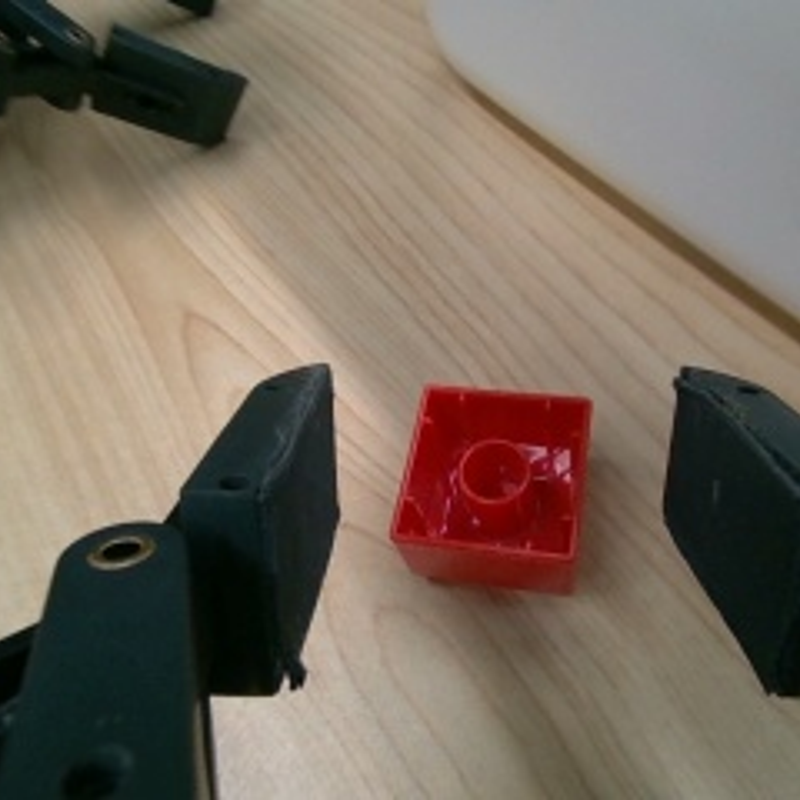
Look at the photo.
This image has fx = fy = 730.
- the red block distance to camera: 13cm.
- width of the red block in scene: 3cm.
